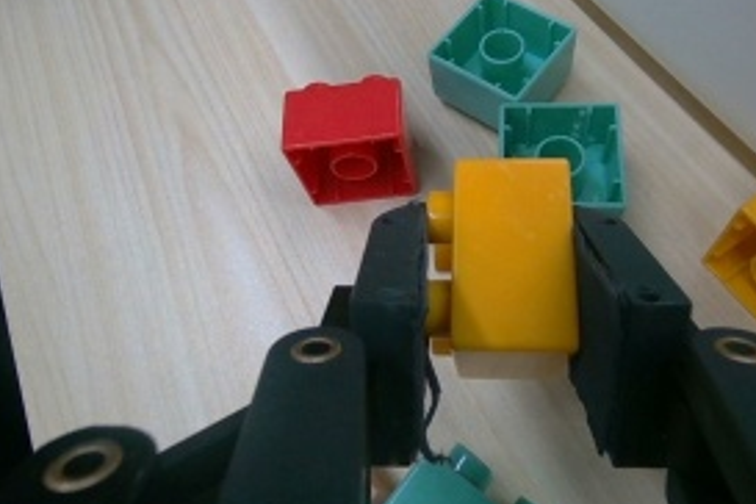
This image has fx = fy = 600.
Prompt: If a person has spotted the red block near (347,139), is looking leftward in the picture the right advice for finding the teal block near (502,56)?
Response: no

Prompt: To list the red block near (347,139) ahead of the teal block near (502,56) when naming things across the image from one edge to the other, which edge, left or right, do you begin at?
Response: left

